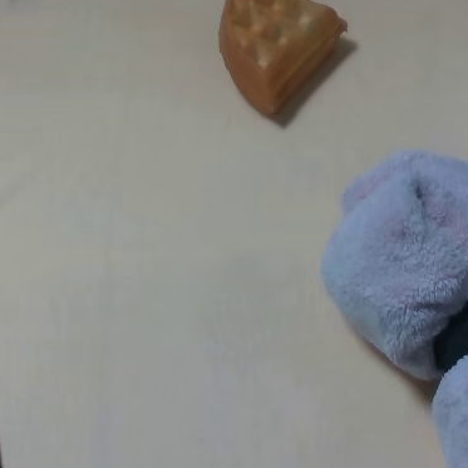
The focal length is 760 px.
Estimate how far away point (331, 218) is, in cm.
43.5
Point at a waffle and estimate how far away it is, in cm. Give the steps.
Pixel: (279, 34)
Endpoints: (221, 24), (315, 68)
Size in the image = √((315 − 221)² + (68 − 24)²) = 104 px
Physical size ≈ 6.5 cm
Depth = focal length × physical size ÷ size in the image = 760 × 6.5 ÷ 104 = 47.5 cm
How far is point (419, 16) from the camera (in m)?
0.52
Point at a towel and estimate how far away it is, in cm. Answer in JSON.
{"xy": [429, 230], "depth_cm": 31.7}
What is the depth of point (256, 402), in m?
0.38
